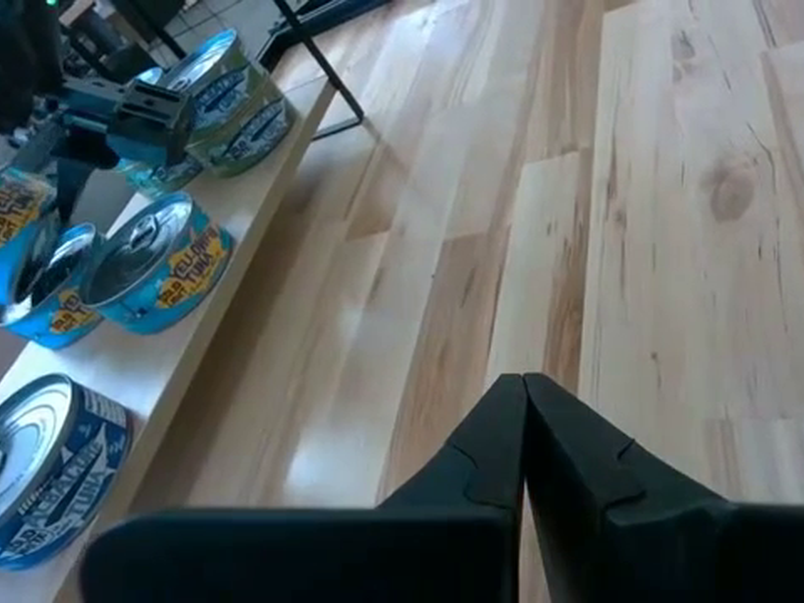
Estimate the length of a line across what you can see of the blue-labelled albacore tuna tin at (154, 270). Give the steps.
Real span ≈ 7.8 cm
Endpoints: (108, 318), (207, 215)
Span in pixels = √((207 - 108)² + (318 - 215)²) = 143 px
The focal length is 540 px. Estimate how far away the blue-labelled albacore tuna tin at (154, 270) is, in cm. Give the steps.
Depth = focal length · real span / span in pixels = 540 · 7.8 / 143 = 29.5 cm
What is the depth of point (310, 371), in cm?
30.2
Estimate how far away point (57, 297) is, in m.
0.336
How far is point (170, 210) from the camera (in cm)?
32.2
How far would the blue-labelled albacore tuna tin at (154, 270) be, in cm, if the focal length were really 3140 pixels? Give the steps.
Depth = focal length · real span / span in pixels = 3140 · 7.8 / 143 = 171.3 cm
